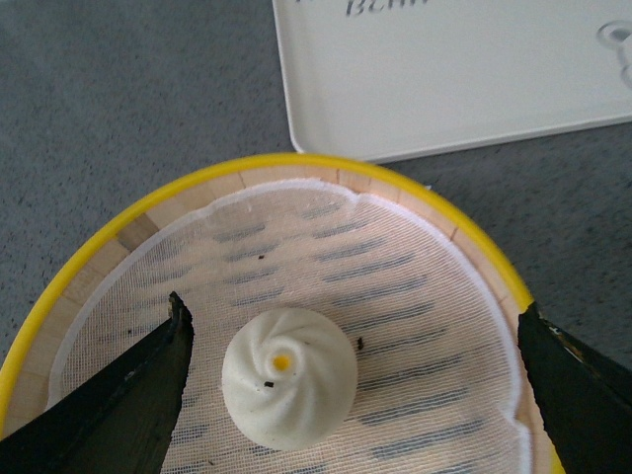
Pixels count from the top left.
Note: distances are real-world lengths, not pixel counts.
What distance separates pixel <245, 452> from pixel <445, 190>? Roughly 19.2 centimeters
Nearer to camera: pixel <445, 190>, or pixel <589, 392>? Pixel <589, 392>
If I drew a straight line from pixel <107, 270> to pixel <259, 324>, how long would it be? Roughly 9.0 centimeters
Tell me how far into the scene pixel <259, 324> sits, measured from the camera. Roughly 16.7 centimeters
Which is further off, pixel <245, 452> or pixel <107, 270>? Pixel <107, 270>
